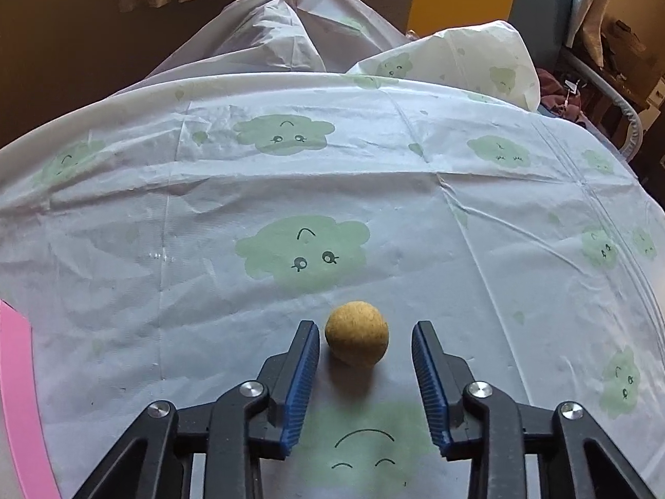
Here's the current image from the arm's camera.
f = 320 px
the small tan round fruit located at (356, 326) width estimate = 2.5 cm.
